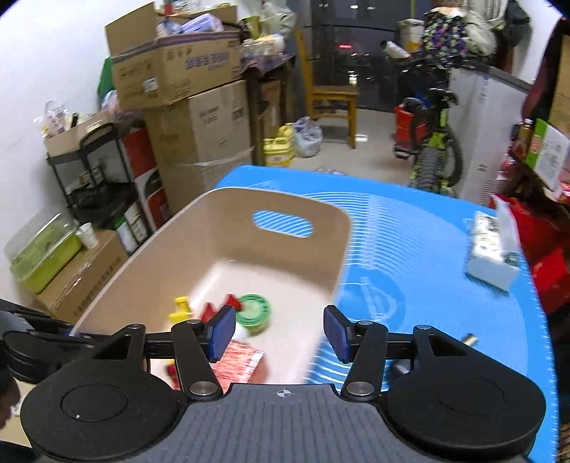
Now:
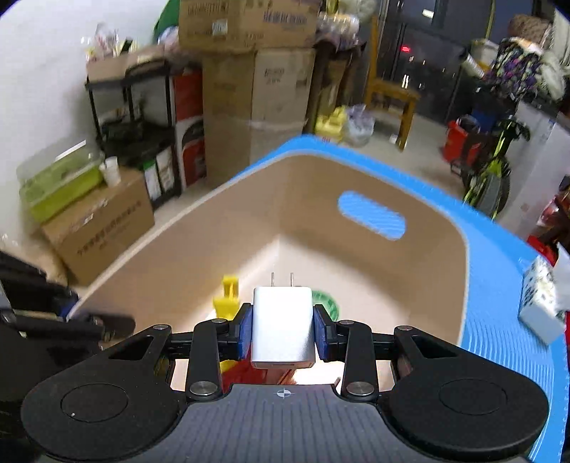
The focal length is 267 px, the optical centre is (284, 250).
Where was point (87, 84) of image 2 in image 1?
[49, 160]
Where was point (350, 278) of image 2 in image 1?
[283, 279]
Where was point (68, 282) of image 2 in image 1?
hidden
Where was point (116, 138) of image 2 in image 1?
[85, 204]
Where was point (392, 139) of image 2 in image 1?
[344, 140]
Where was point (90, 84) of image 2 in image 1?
[51, 159]
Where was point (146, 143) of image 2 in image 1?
[113, 204]
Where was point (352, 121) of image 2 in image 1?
[299, 135]
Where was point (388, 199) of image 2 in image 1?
[290, 207]
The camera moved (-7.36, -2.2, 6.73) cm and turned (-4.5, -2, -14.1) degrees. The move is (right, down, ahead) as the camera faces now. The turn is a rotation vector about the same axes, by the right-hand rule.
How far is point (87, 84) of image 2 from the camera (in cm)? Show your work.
Same point in image 1: (49, 160)
Lens distortion: too large to triangulate
Depth ≈ 63.9 cm
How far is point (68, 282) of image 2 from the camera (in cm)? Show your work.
Same point in image 1: hidden, so can't triangulate
Depth ≈ 72.0 cm
